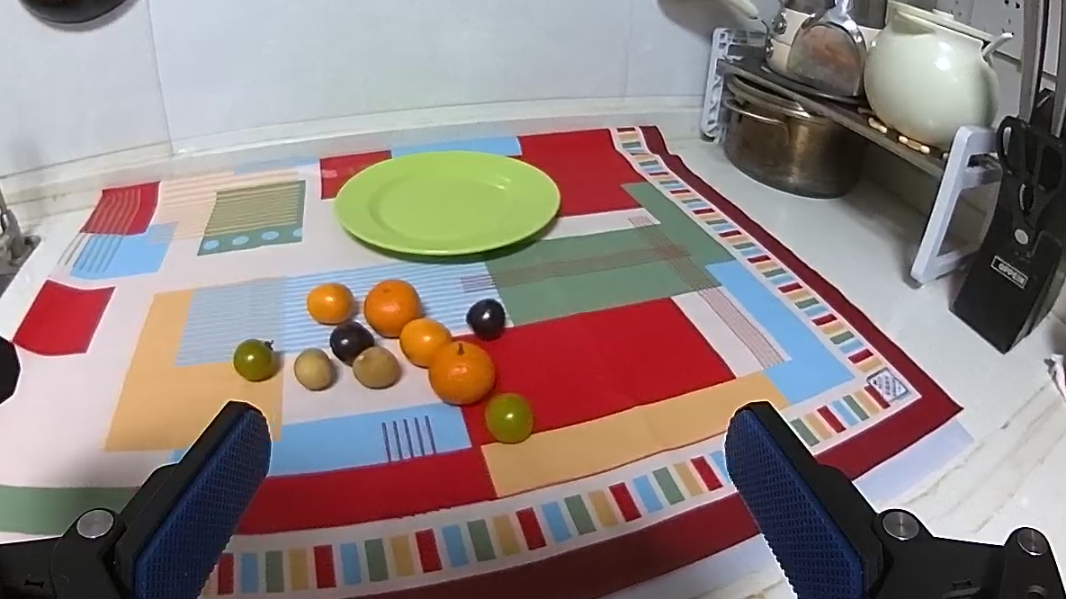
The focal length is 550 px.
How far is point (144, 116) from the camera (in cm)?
56.1
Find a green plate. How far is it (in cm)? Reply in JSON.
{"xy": [417, 203], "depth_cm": 56.1}
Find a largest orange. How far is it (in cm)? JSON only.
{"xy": [462, 370], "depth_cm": 32.4}
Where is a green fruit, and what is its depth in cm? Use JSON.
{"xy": [507, 415], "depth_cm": 30.5}
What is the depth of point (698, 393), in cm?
34.4
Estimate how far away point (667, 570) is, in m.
0.23
